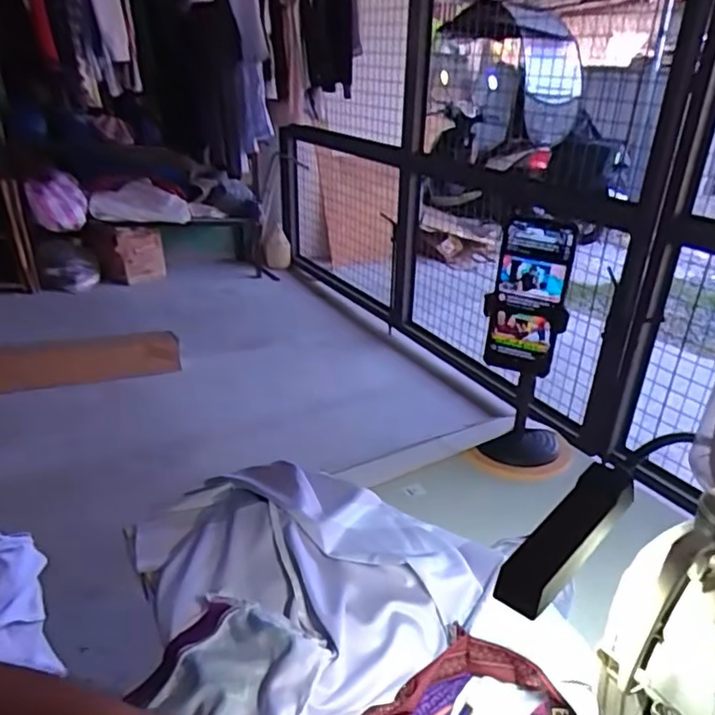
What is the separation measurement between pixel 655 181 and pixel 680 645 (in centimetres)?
177.2

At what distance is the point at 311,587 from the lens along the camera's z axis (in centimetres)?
51.2

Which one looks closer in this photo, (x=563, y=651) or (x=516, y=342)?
(x=563, y=651)

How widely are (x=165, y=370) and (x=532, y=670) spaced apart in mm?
2408

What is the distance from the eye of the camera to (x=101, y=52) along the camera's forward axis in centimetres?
240.7

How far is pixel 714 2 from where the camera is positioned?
161.8cm

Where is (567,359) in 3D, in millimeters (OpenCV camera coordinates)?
(759, 15, 2119)

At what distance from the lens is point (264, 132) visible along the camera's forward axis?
2788 millimetres

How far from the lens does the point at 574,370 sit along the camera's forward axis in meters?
2.09

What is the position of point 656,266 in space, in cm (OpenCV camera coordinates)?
(92.3, -27.4, 181.9)

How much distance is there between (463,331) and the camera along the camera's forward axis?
2753 mm

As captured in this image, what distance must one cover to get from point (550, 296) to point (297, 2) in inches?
92.59

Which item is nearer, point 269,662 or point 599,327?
point 269,662

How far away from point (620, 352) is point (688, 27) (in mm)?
904

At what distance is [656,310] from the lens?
1816mm

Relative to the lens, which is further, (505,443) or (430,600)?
(505,443)

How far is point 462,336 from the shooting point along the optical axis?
2734 millimetres

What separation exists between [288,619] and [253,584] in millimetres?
61

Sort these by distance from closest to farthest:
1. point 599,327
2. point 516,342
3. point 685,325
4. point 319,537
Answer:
point 319,537
point 516,342
point 685,325
point 599,327

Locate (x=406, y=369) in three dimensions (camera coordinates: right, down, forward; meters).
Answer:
(0.223, 0.069, 2.632)

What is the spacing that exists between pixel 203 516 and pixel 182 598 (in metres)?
0.12

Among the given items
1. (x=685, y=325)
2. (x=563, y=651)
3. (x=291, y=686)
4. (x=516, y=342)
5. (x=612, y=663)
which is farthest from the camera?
(x=685, y=325)

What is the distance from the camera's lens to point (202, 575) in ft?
1.79
